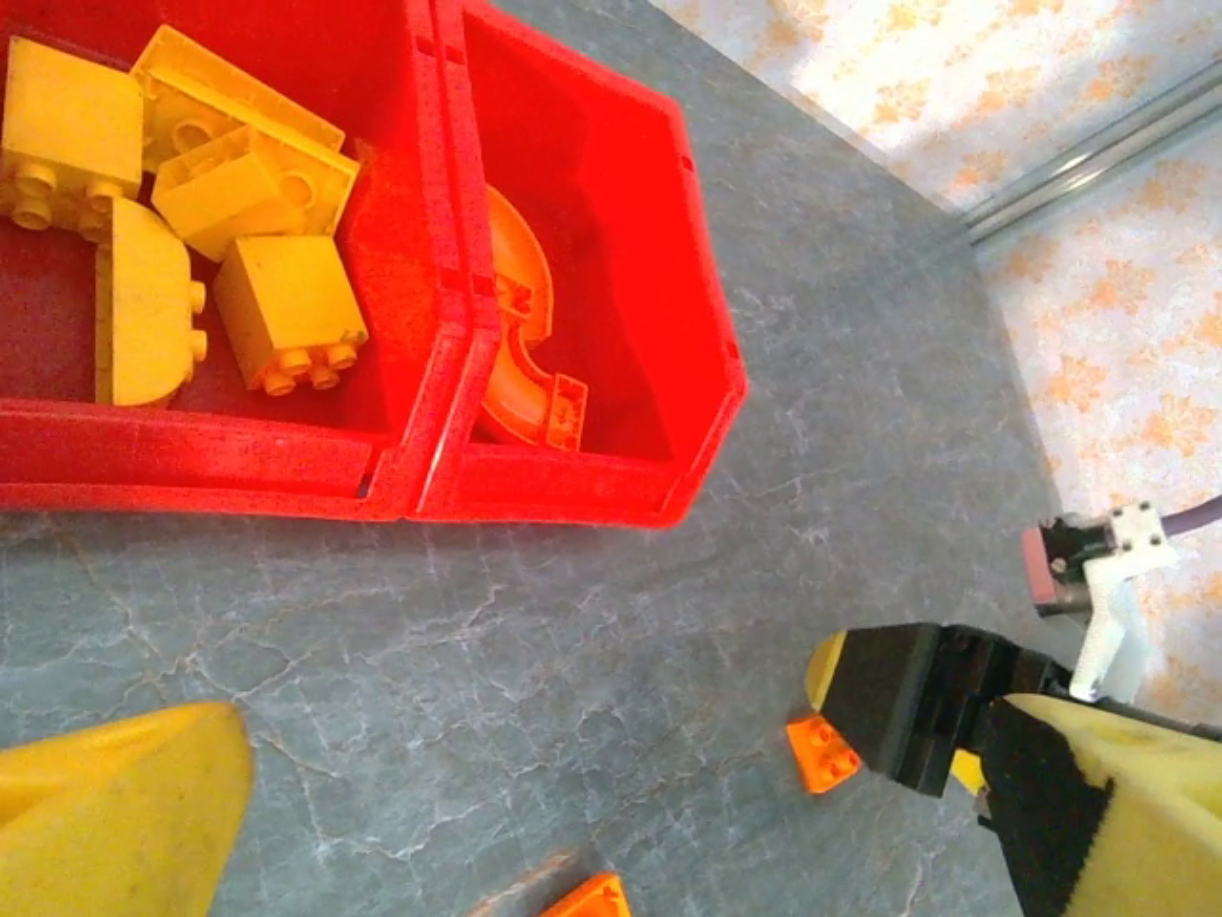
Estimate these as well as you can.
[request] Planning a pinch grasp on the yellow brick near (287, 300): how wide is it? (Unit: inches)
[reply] 1.7 inches
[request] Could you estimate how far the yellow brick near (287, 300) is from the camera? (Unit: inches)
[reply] 9.1 inches
